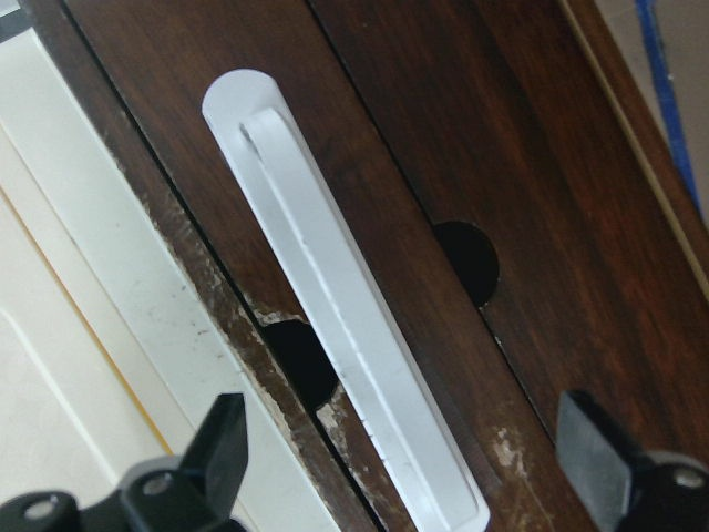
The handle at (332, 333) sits 38mm from the gripper's fingertips.
